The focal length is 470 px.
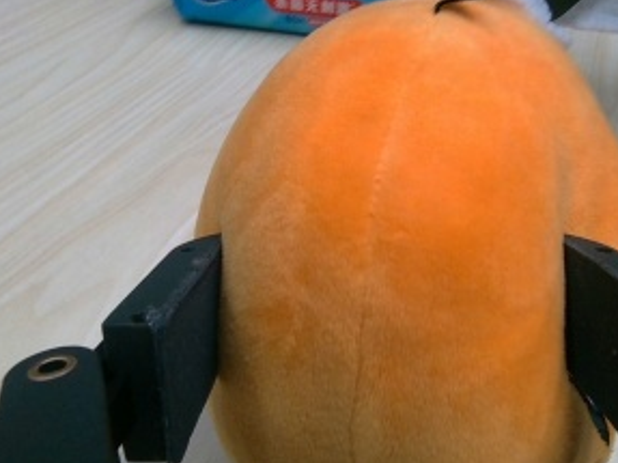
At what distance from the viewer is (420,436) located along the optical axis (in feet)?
0.204

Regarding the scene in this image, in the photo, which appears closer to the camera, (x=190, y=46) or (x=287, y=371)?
(x=287, y=371)

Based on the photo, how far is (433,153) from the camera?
0.071 metres

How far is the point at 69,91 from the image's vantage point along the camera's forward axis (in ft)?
0.896

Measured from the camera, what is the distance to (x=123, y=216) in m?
0.209

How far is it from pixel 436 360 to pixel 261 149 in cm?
4.5

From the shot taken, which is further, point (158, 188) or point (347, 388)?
point (158, 188)

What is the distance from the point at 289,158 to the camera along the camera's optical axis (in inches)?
3.04

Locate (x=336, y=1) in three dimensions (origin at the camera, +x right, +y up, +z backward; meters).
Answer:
(0.018, 0.143, -0.289)

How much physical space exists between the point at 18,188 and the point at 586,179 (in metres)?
0.228

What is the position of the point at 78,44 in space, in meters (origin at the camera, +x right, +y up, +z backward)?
(-0.146, 0.119, -0.308)

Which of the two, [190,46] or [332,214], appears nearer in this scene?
[332,214]

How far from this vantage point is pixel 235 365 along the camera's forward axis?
0.078m

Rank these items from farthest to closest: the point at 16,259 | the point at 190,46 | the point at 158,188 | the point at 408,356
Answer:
the point at 190,46 > the point at 158,188 > the point at 16,259 > the point at 408,356

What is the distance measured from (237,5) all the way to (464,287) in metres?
0.292

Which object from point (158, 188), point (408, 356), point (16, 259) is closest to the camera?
point (408, 356)

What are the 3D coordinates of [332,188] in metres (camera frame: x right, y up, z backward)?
(0.004, 0.007, -0.071)

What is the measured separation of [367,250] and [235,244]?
25 mm

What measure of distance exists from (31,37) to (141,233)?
0.653 ft

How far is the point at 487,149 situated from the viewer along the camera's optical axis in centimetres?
7.3

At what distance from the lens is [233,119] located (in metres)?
0.255

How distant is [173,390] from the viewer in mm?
69

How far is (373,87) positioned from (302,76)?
0.054 ft
